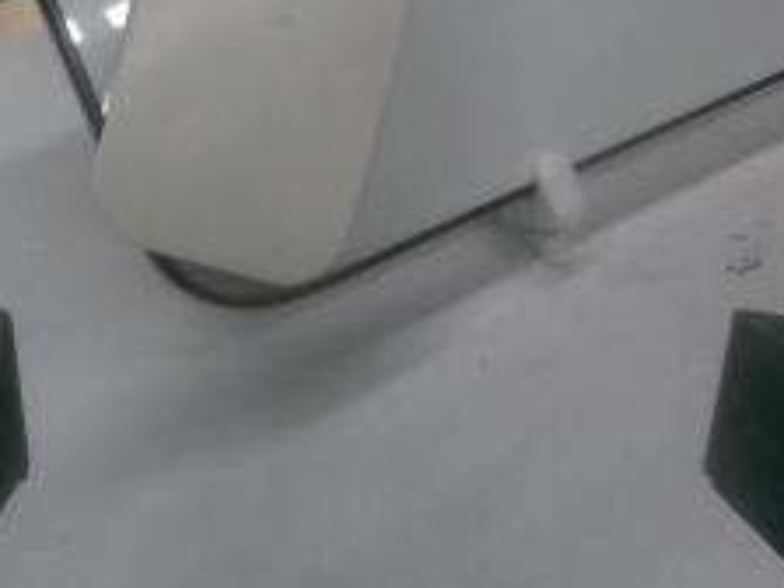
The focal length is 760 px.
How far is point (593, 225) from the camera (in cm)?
25.2
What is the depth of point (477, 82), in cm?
22.0
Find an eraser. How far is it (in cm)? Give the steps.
Pixel: (274, 68)
Opposite edges: (130, 23), (387, 89)
Apparent size = sqrt((387 - 130)^2 + (89 - 23)^2) = 265 px
Physical size ≈ 6.0 cm
Depth = focal length * physical size / apparent size = 760 * 6.0 / 265 = 17.2 cm
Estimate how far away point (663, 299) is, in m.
0.228
